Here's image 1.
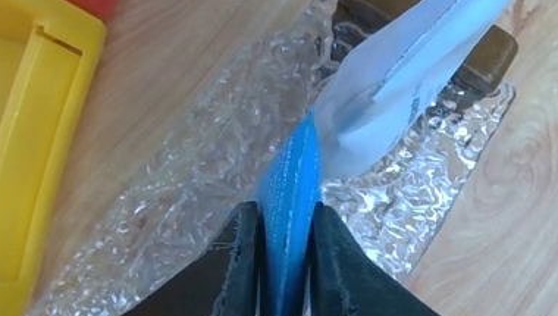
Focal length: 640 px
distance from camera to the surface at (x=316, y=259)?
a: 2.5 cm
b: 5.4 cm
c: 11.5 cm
c
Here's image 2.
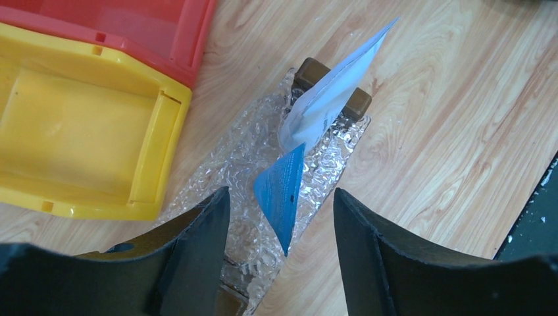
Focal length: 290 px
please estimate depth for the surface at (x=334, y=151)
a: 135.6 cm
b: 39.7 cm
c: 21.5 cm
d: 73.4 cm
c
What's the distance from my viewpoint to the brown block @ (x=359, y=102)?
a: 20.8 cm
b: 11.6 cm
a
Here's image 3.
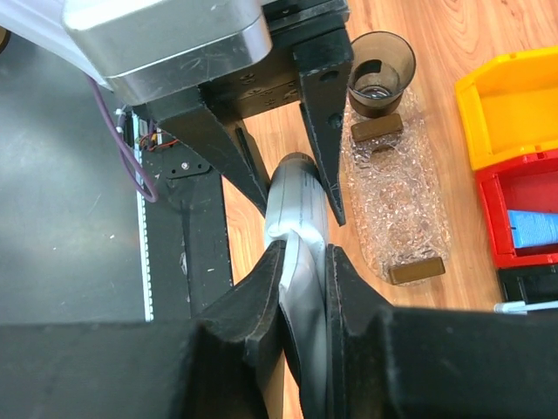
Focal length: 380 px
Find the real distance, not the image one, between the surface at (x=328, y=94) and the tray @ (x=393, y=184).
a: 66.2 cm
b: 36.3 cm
b
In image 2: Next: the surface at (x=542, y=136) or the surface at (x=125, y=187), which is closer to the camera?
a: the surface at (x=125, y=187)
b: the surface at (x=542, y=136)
a
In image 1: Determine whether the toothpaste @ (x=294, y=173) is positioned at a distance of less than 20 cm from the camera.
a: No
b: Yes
b
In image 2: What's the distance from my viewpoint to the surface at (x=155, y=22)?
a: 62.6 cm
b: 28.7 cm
b
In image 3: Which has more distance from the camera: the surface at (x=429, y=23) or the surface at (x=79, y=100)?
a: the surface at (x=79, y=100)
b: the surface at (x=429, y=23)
a
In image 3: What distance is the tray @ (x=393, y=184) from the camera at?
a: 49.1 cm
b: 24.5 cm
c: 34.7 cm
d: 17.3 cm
a
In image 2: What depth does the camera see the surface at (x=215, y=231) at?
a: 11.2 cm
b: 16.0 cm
a
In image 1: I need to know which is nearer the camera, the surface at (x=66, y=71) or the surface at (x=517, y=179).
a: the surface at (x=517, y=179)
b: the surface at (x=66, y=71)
b
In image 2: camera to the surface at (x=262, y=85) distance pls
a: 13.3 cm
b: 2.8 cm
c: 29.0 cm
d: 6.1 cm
c
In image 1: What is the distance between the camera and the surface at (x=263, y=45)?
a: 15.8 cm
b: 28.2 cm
b
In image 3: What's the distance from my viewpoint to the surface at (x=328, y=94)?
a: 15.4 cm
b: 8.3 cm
a
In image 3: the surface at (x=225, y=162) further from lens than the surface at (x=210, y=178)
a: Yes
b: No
b
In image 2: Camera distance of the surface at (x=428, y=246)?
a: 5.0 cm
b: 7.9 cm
b
